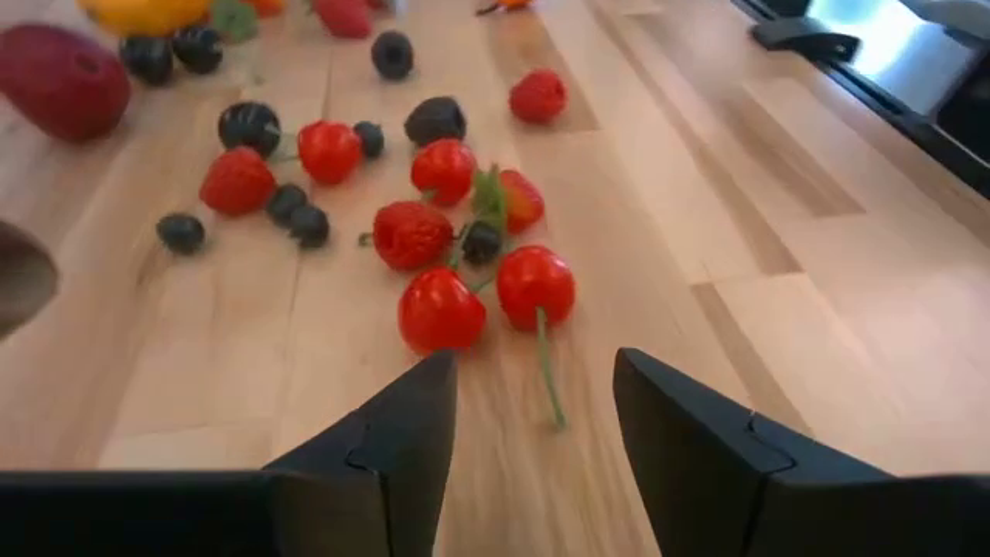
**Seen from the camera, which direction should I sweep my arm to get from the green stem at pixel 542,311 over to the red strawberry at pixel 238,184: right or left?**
left

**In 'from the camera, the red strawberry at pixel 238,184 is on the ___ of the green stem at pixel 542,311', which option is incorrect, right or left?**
right

